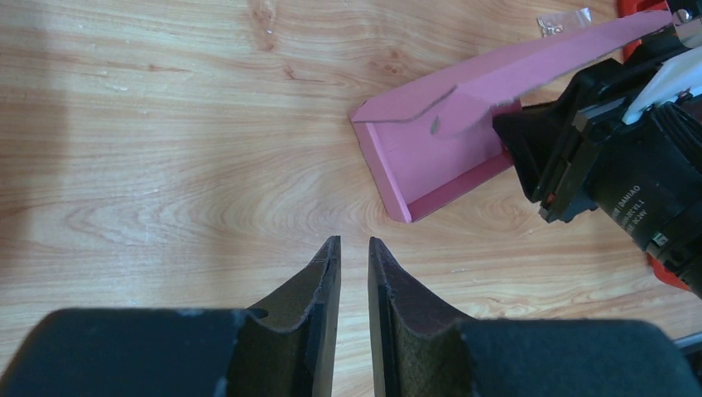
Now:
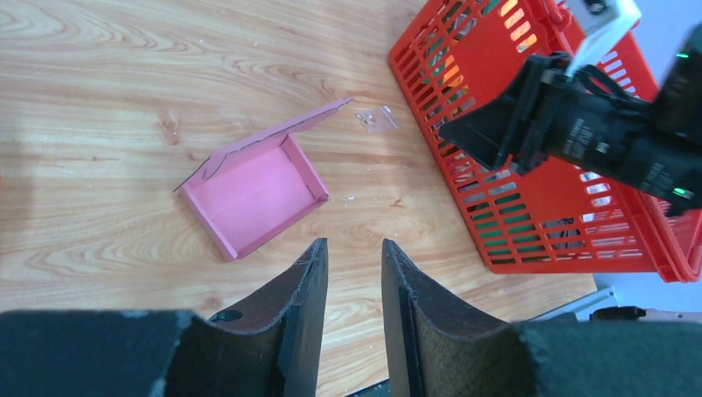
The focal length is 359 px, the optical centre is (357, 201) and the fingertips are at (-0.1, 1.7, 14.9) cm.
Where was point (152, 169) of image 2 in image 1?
[234, 90]
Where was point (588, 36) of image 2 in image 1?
out of view
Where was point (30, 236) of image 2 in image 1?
[66, 183]
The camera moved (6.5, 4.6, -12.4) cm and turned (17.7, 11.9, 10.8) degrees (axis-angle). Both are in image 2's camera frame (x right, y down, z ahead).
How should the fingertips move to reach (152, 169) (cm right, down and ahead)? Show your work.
Match in image 1: (234, 90)
Lens distortion: small
Without the rotation = (234, 90) rotated by (-17.7, -11.9, -10.8) degrees = (140, 232)
Disparity in y = 232 - 169 = 63 px
Pixels from centre = 232 - 201 = 31 px
Depth = (focal length · move down - pixels from centre · move ahead) / disparity = (359 · 4.6 - 31 · (-12.4)) / 63 = (1651.4 - (-384.4)) / 63 = 2035.8 / 63 = 32.3 cm
Right of the camera ≈ -18.7 cm
Down from the camera ≈ -3.0 cm
From the fingertips = (right, down, depth) - fingertips = (-18.7, -3.0, 32.3) - (-0.1, 1.7, 14.9) = (-18.6, -4.7, 17.4) cm
Between the fingers? no
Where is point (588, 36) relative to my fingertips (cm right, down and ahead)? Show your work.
Match in image 1: out of view, so can't triangulate
Depth by eye ≈ 25.8 cm
Right of the camera ≈ 16.8 cm
Down from the camera ≈ -12.1 cm
From the fingertips = (right, down, depth) - fingertips = (16.8, -12.1, 25.8) - (-0.1, 1.7, 14.9) = (16.9, -13.8, 10.9) cm
Between the fingers? no
